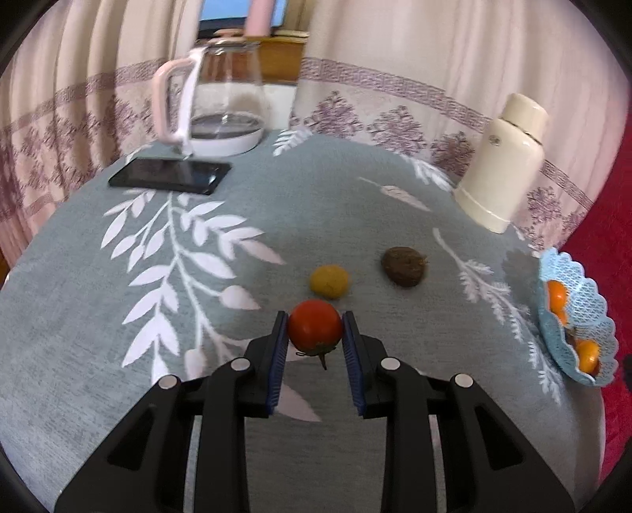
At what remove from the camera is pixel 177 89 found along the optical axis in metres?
0.410

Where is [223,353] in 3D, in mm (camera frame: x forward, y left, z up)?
(133, 55, -58)

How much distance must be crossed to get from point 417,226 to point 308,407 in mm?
234

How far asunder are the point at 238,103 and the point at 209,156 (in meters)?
0.140

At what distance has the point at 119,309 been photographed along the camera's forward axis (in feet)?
0.433

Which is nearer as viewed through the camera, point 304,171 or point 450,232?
point 450,232

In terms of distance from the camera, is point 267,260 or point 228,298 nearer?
point 228,298

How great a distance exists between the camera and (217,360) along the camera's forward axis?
0.129m

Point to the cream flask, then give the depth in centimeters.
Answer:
[504,166], 27.5 centimeters

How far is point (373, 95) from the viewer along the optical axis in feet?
1.448

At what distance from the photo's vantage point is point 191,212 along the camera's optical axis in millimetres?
221

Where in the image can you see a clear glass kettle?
[220,98]

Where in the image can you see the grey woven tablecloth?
(119, 395)

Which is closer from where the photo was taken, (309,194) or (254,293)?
(254,293)

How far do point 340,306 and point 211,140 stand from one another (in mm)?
302

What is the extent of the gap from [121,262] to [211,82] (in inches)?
14.54

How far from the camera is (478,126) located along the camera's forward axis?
442 mm

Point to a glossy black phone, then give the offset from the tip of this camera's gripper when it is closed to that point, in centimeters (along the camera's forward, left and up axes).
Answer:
[170, 176], offset (12.2, 17.8, 13.7)

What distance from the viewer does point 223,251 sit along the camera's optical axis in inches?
7.61

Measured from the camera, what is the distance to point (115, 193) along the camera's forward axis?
0.218 meters

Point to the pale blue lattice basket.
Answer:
(592, 311)

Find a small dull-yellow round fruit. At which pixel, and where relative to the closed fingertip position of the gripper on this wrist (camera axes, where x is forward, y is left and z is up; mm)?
(329, 281), offset (41, -12, 19)

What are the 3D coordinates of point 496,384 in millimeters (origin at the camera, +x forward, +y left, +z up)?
(138, -151, -105)
